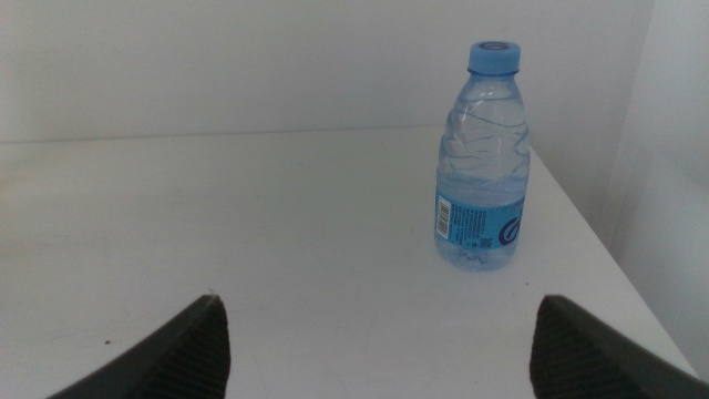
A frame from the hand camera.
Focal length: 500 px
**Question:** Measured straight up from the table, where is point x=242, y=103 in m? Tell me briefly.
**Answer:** Measured up from the table, point x=242, y=103 is at 0.045 metres.

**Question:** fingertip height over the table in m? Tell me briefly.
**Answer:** The tool tip's height over the table is 0.164 metres.

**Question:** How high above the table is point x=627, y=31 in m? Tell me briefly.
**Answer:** Point x=627, y=31 is 0.116 metres above the table.

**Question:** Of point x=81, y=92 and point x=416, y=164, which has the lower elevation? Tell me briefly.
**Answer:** The one that's lower is point x=416, y=164.

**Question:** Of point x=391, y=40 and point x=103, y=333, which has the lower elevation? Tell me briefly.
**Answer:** The one that's lower is point x=103, y=333.

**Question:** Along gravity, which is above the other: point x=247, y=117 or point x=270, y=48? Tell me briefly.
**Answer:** Of point x=247, y=117 and point x=270, y=48, point x=270, y=48 is higher.

